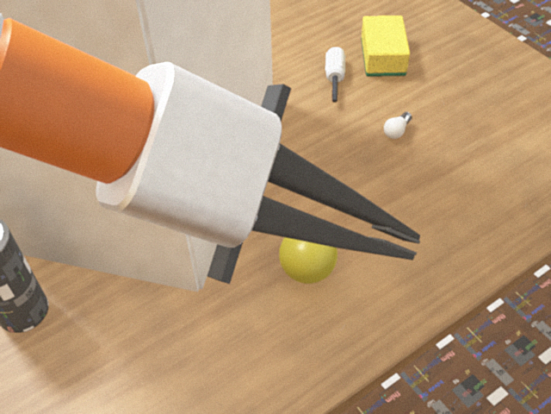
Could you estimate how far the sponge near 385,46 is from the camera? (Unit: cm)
As far as I can tell, the sponge near 385,46 is 90 centimeters from the camera.

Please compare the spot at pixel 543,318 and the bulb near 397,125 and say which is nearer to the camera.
Between the spot at pixel 543,318 and the bulb near 397,125, the one closer to the camera is the bulb near 397,125.

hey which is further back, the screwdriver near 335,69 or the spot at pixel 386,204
Comparing the screwdriver near 335,69 with the spot at pixel 386,204, the object at greater depth is the screwdriver near 335,69.

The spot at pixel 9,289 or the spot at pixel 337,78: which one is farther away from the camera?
Of the spot at pixel 9,289 and the spot at pixel 337,78, the more distant from the viewpoint is the spot at pixel 337,78.

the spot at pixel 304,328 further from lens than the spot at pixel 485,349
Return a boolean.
false

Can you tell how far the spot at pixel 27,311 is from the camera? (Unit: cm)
The distance between the camera and the spot at pixel 27,311 comes out to 66 centimeters.

